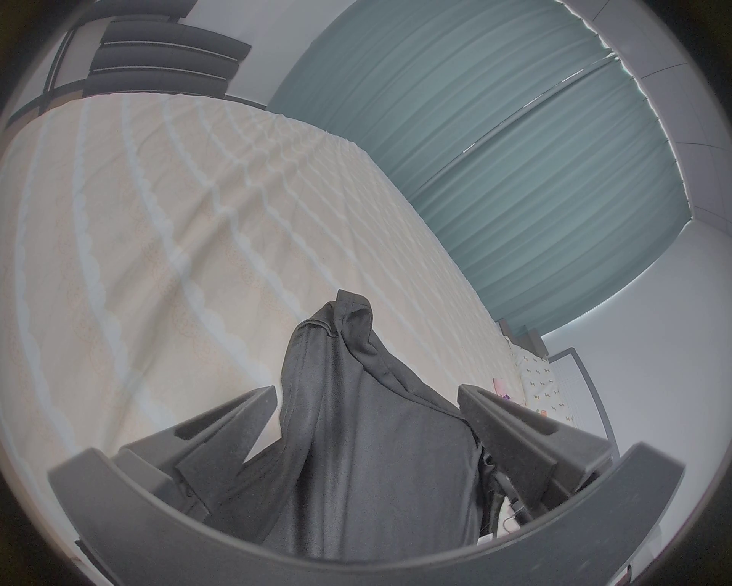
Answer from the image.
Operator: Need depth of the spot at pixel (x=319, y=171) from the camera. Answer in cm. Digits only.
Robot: 43.5
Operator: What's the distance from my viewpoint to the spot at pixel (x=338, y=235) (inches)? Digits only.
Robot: 13.3
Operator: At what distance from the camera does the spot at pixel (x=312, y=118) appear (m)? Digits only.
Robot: 1.335
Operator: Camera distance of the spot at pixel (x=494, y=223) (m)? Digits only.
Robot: 1.230
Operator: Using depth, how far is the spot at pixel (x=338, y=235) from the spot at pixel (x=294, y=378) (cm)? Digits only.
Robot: 25.1
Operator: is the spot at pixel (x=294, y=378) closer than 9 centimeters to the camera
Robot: no
